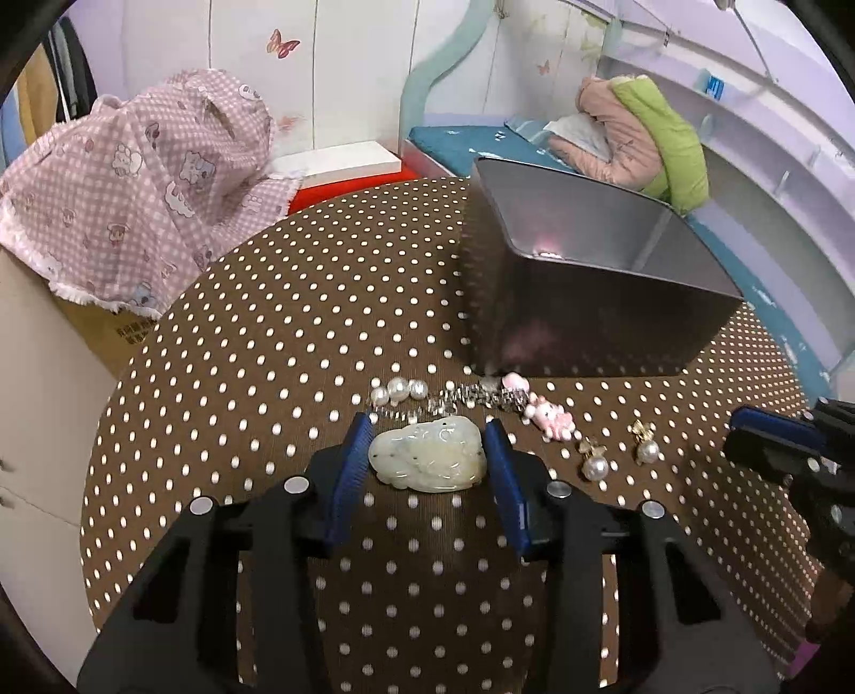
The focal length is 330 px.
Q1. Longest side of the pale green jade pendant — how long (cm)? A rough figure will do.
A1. 4 centimetres.

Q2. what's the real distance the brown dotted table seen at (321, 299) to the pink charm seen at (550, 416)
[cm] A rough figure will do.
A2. 13 centimetres.

